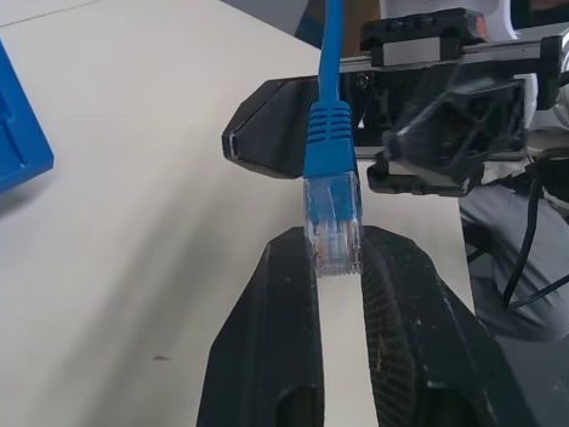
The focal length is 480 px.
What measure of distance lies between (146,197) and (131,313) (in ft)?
0.267

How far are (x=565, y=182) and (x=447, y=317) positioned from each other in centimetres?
26.3

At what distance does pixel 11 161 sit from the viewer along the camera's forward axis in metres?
0.207

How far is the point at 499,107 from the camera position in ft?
0.458

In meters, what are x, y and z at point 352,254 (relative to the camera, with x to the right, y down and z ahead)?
(0.013, 0.008, 0.094)

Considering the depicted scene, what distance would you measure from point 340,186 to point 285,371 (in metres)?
0.048

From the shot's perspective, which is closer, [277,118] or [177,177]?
[277,118]

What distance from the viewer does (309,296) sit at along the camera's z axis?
7.2cm

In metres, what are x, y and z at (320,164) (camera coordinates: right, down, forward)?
(0.008, -0.011, 0.104)

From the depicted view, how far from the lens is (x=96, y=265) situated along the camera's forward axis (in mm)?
230

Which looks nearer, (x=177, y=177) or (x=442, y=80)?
(x=442, y=80)

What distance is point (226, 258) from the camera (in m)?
0.268

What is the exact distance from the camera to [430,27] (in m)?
0.159

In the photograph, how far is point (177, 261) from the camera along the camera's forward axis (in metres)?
0.252

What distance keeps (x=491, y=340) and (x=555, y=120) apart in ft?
0.783

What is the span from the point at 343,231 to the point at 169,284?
0.162 metres

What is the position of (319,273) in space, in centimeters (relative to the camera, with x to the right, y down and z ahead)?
(0.7, 1.2, 9.5)

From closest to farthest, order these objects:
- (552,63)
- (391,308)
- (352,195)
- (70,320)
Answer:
(391,308) → (352,195) → (552,63) → (70,320)

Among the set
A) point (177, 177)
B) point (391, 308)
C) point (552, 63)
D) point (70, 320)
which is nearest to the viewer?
point (391, 308)

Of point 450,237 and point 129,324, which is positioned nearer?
point 129,324

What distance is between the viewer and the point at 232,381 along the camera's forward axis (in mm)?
62

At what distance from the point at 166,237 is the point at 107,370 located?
0.278 ft

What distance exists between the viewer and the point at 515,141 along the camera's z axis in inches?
5.58
